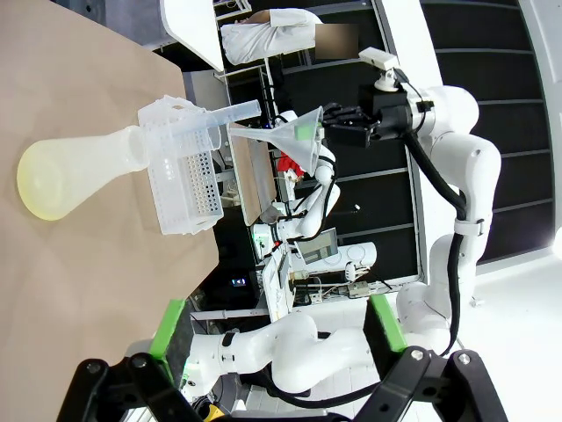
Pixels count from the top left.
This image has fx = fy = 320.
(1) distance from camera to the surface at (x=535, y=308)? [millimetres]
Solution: 3010 mm
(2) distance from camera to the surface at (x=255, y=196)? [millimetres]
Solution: 2036 mm
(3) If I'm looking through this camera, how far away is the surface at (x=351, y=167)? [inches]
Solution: 182.6 in
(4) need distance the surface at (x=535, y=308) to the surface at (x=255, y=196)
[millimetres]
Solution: 3811 mm
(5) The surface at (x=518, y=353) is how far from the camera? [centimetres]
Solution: 247.1 cm
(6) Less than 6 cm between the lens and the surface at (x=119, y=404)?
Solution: no
